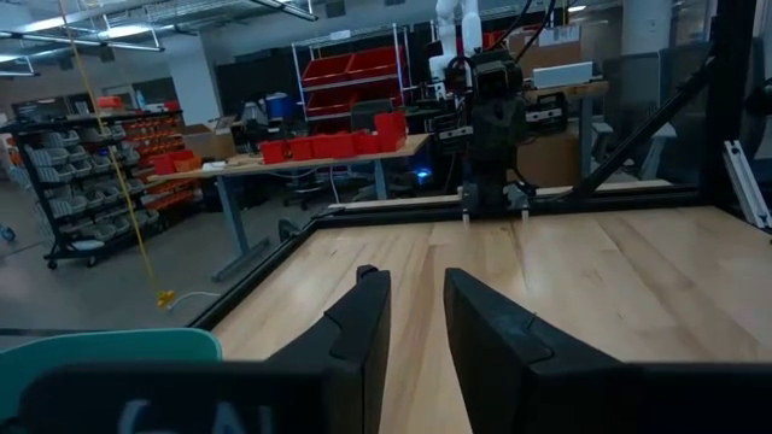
fingers-to-teal bin at (164,344) vertical offset, gripper frame: 11.6 centimeters down
fingertip plane to the teal bin at (164,344): 12.6 centimeters
L/R of the teal bin at (164,344) w.r.t. gripper: Left
